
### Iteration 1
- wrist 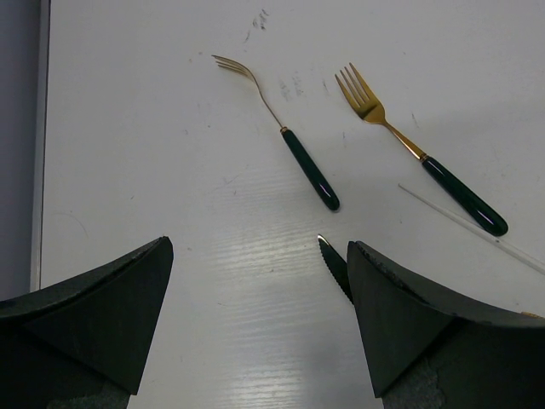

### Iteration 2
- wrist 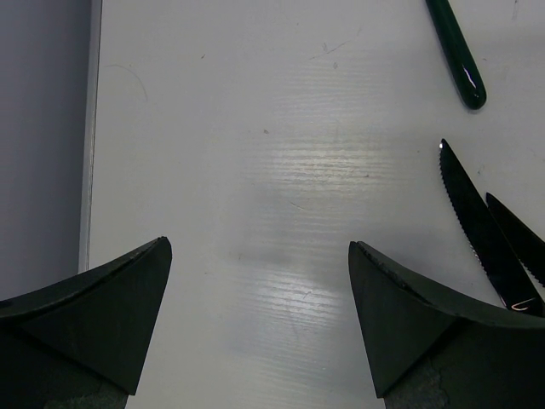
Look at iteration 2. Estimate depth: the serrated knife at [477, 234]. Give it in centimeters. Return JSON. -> {"estimate_cm": 20.1}

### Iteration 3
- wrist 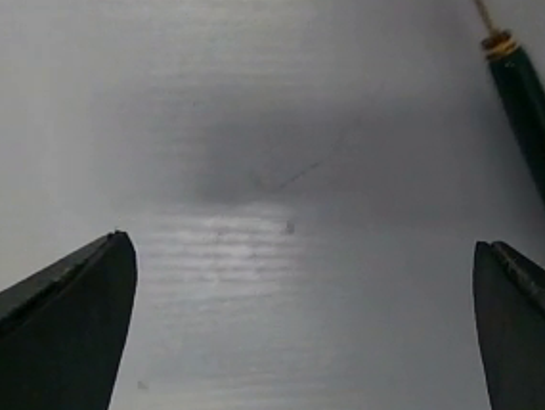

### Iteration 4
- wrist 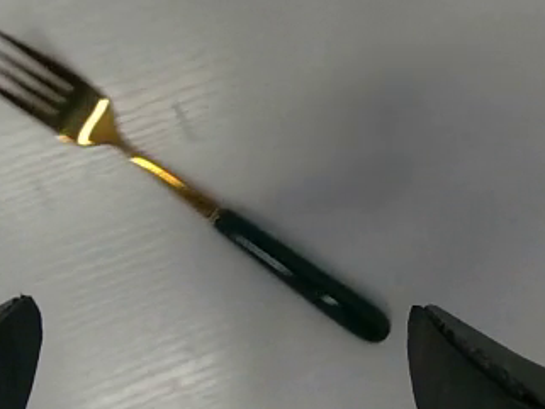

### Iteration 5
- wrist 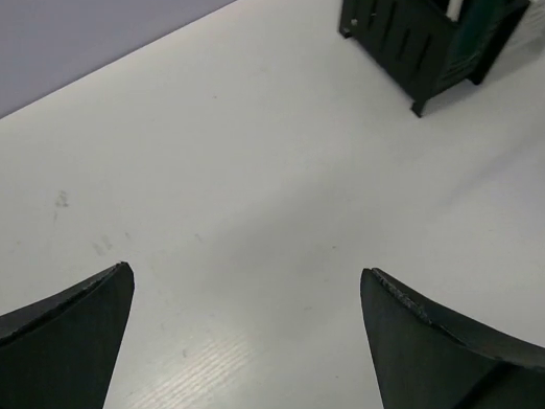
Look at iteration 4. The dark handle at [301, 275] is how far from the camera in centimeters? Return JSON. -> {"estimate_cm": 26.2}
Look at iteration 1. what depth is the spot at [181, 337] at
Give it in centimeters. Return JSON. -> {"estimate_cm": 28.4}
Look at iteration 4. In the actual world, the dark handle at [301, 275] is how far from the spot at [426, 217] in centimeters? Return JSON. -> {"estimate_cm": 5.5}
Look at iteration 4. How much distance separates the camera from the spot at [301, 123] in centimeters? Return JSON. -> {"estimate_cm": 25.9}
